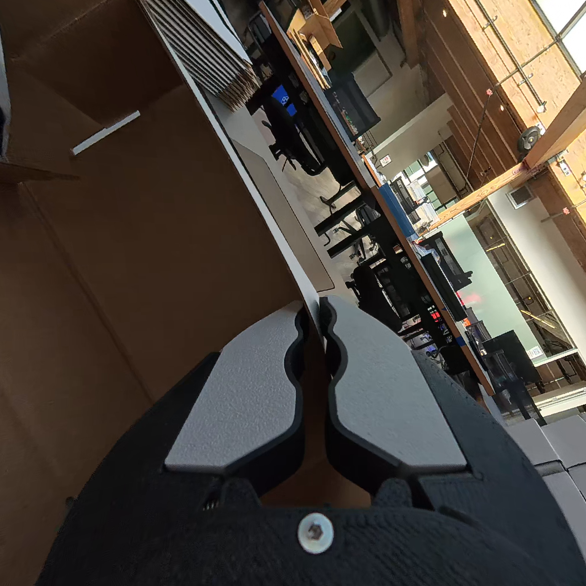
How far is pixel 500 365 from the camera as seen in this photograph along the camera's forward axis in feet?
10.69

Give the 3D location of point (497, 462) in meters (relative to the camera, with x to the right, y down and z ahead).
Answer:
(0.043, 0.036, 0.058)

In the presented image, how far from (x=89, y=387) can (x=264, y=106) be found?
2526 millimetres

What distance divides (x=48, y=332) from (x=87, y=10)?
158mm

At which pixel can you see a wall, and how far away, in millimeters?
(171,255), 161 millimeters

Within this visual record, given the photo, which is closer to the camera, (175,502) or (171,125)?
(175,502)

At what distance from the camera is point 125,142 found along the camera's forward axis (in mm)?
166

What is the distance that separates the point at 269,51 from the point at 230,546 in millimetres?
2377

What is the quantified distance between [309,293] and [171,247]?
0.08m

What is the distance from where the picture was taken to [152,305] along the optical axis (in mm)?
163

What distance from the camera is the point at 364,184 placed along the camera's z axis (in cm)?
162.4

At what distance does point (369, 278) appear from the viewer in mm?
2025

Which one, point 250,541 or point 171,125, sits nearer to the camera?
point 250,541

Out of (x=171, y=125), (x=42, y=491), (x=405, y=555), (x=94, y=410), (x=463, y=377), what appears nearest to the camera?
(x=405, y=555)

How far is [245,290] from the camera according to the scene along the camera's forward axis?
15.2 cm

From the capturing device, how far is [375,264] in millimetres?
2179

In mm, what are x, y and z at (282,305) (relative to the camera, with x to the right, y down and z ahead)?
(-4, 7, 147)

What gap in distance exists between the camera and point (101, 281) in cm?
16.8
